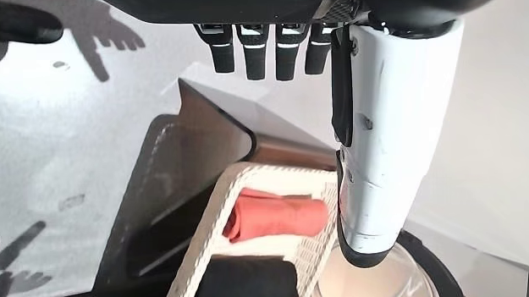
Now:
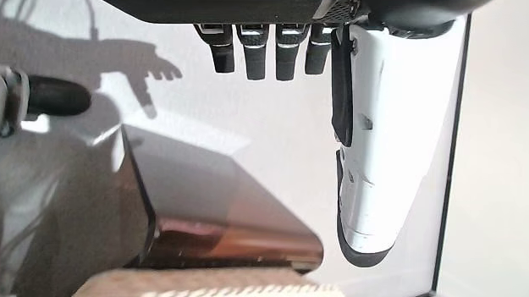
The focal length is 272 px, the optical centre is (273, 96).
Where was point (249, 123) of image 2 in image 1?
[293, 85]
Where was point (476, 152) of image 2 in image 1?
[462, 107]
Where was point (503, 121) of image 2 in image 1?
[488, 82]
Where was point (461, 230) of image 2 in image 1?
[442, 167]
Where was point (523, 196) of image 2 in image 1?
[495, 142]
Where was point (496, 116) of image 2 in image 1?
[483, 77]
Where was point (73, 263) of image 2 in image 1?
[184, 185]
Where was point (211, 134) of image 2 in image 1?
[267, 93]
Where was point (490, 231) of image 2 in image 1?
[465, 167]
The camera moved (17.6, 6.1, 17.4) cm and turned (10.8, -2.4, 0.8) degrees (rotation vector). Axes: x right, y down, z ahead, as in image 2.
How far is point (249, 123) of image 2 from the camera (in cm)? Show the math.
In image 1: (293, 85)
Lens distortion: small
Without the rotation = (293, 85) rotated by (-10.8, 2.4, -0.8) degrees = (305, 136)
Shift in x = 305 − 249 = 56 px
Pixels from centre = 305 − 273 = 32 px
Depth = (focal length × move right − pixels from centre × move ahead) / shift = (272 × 17.6 − 32 × 17.4) / 56 = (4787.2 − 556.8) / 56 = 4230.4 / 56 = 75.5 cm
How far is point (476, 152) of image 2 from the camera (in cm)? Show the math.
In image 1: (462, 107)
Lens distortion: small
Without the rotation = (462, 107) rotated by (-10.8, 2.4, -0.8) degrees = (485, 158)
Shift in x = 485 − 476 = 9 px, too small to triangulate
Estimated depth ≈ 117.5 cm
